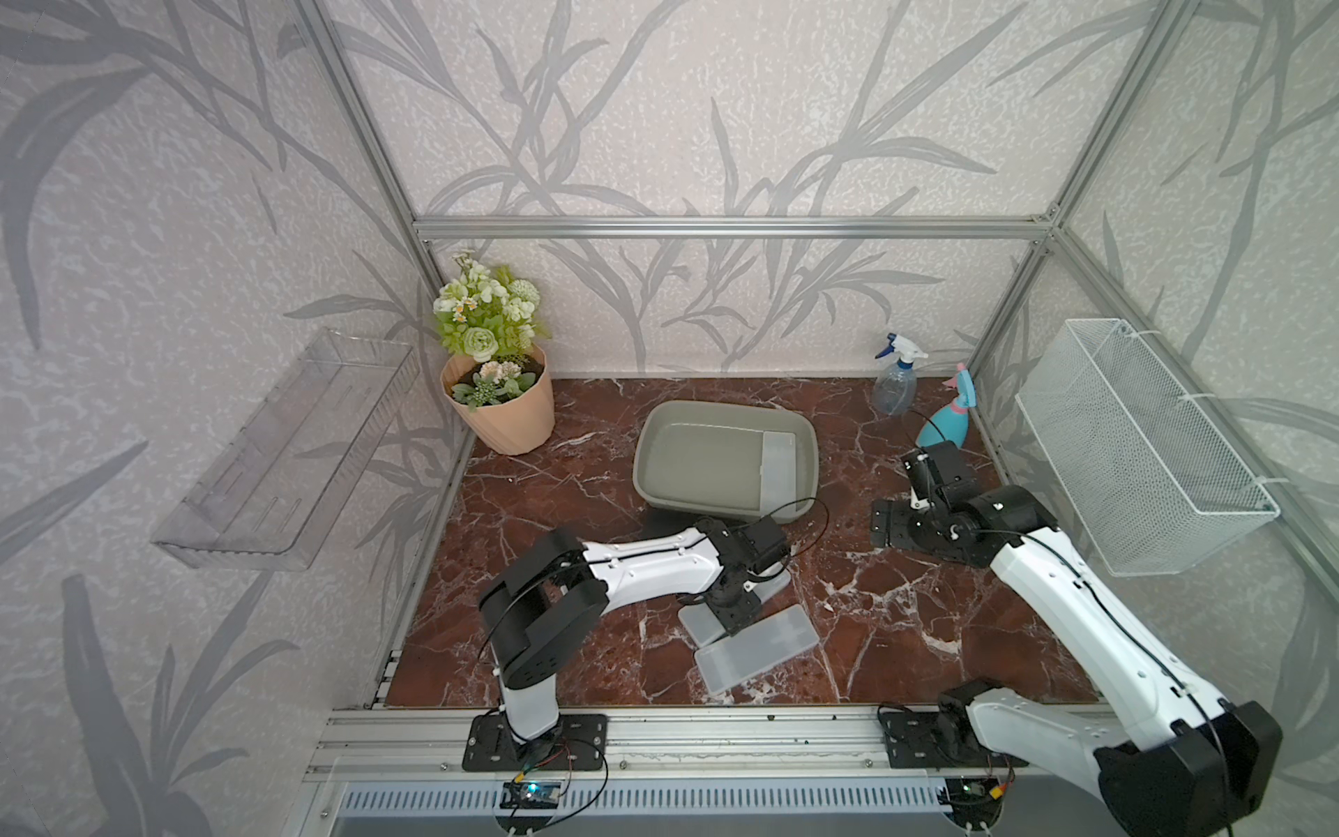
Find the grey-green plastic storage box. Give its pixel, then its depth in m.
(702, 457), 1.114 m
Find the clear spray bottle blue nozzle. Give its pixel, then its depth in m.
(895, 389), 1.167 m
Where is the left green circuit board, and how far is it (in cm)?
(521, 794), 72.1 cm
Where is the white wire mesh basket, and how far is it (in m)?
(1164, 498), 0.613 m
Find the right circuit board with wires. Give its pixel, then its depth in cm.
(976, 803), 72.5 cm
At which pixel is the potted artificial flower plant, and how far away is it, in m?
(501, 383), 0.958 m
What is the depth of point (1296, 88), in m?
0.593
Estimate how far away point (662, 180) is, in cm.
92.0
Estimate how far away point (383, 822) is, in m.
0.706
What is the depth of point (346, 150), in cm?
81.2
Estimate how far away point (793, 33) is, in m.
0.755
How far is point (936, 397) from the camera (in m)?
1.194
